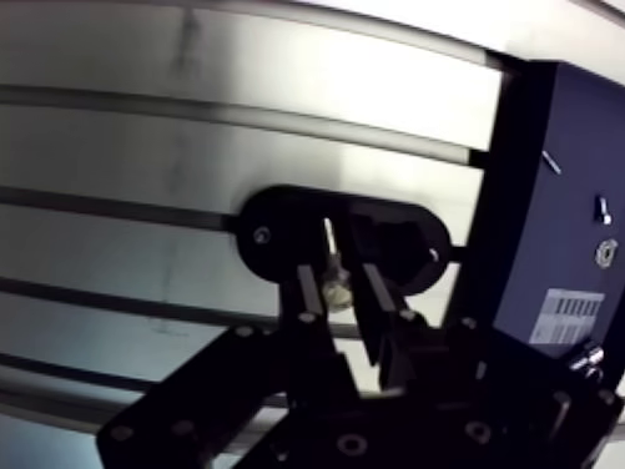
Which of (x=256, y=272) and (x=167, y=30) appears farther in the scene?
(x=256, y=272)

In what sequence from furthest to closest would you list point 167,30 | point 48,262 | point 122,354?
point 122,354 → point 48,262 → point 167,30

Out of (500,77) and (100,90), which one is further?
(500,77)

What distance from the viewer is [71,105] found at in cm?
19.4

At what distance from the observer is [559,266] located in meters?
0.245

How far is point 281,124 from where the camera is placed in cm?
21.3

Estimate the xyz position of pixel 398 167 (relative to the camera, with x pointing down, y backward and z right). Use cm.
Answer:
(-3.1, -22.1, 4.1)

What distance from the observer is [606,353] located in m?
0.267

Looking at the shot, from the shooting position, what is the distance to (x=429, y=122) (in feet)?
0.706

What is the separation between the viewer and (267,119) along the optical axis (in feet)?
0.691

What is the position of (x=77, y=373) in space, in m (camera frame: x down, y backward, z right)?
(0.079, -0.237, -0.130)

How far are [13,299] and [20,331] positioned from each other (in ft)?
0.063

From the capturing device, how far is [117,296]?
0.222 metres

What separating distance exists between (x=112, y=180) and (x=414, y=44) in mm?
154

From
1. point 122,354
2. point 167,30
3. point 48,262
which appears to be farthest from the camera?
point 122,354

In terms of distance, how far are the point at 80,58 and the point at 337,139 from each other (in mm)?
123

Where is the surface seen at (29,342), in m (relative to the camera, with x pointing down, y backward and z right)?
(0.060, -0.224, -0.153)

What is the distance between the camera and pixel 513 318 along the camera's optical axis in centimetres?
25.1

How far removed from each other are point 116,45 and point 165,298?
4.83 inches

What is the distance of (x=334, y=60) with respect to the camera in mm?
200

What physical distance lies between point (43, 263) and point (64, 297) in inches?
0.88

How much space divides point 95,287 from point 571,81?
0.866 ft

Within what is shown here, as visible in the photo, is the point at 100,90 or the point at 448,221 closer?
the point at 100,90
